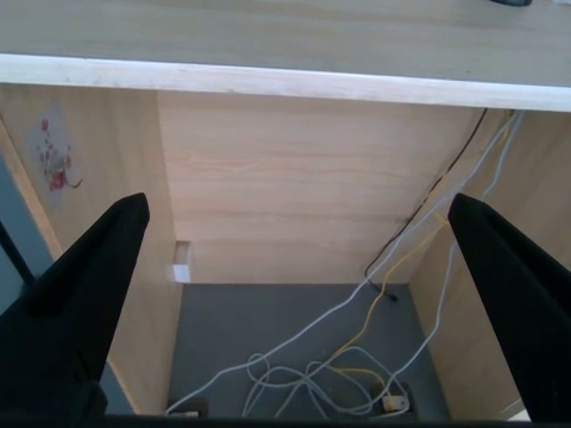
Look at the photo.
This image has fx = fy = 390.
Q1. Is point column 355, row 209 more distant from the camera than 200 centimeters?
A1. No.

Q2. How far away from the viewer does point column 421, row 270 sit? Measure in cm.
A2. Around 120.9 centimeters.

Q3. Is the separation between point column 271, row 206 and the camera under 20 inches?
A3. No.

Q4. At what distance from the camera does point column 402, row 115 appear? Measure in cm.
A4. Around 85.3 centimeters.

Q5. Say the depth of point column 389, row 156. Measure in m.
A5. Around 0.926 meters.

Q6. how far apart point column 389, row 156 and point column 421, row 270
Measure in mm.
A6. Around 450 millimeters.

